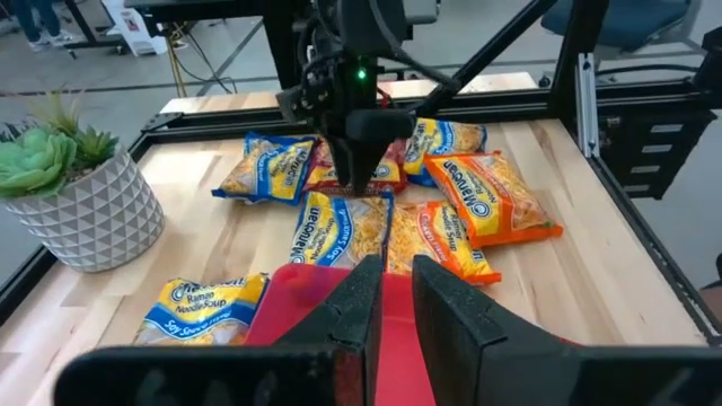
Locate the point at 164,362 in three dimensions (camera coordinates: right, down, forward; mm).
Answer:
(-19, 15, 35)

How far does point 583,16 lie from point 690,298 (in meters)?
0.38

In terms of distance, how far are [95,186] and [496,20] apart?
3661mm

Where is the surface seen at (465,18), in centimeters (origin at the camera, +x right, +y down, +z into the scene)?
(95.1, -176.8, 341.5)

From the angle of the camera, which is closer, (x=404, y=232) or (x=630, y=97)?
(x=404, y=232)

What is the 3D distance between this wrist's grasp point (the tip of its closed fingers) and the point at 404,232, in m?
0.30

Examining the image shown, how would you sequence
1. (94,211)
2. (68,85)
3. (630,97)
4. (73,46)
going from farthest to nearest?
(73,46) > (68,85) > (630,97) > (94,211)

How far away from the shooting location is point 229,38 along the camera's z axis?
3.63m

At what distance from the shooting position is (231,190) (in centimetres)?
50.0

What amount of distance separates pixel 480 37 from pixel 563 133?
9.475 feet

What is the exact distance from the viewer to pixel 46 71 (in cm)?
346.8

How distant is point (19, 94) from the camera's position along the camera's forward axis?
122.84 inches

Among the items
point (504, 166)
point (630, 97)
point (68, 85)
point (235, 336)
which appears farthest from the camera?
point (68, 85)

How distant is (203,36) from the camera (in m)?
3.76

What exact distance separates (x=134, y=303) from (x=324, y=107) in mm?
310

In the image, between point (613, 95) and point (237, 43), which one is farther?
point (237, 43)

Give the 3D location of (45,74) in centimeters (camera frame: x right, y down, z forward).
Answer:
(-301.3, -124.5, 342.2)

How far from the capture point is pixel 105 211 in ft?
1.35

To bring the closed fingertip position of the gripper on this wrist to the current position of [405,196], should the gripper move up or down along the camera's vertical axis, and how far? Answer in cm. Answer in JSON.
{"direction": "up", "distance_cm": 3.2}

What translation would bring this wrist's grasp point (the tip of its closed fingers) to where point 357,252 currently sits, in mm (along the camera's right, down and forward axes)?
(-18, 32, 298)

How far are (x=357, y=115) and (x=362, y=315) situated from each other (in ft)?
0.96

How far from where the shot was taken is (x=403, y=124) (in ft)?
1.16

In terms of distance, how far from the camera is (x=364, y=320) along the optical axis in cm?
6.6

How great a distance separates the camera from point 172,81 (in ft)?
9.97

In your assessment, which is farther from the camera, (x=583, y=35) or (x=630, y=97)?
(x=630, y=97)

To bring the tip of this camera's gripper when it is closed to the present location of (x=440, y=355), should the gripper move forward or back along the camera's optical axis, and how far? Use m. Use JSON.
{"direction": "back", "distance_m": 0.031}

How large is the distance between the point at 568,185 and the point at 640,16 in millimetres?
1707
